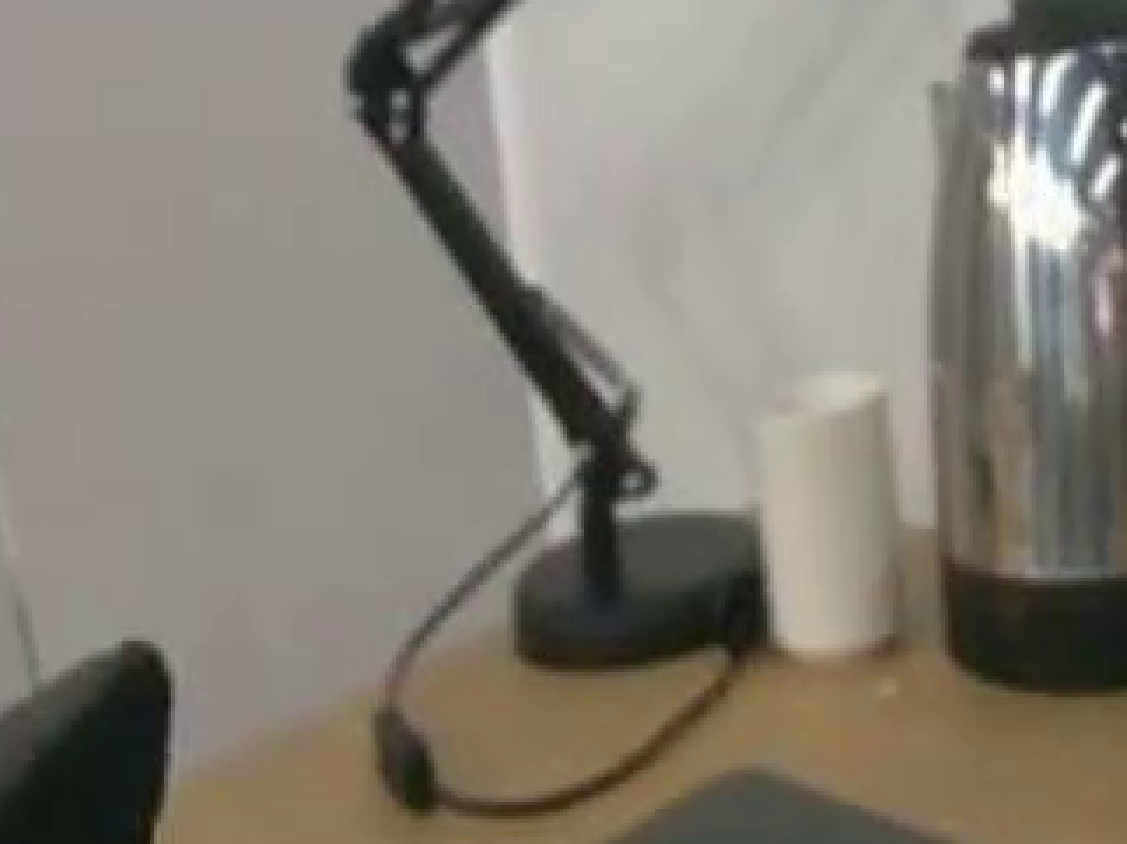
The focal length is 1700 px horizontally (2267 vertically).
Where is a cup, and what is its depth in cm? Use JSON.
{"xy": [820, 453], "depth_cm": 82.4}
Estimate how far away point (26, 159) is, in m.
1.220
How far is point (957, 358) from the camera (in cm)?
79.1
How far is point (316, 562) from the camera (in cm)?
134.3
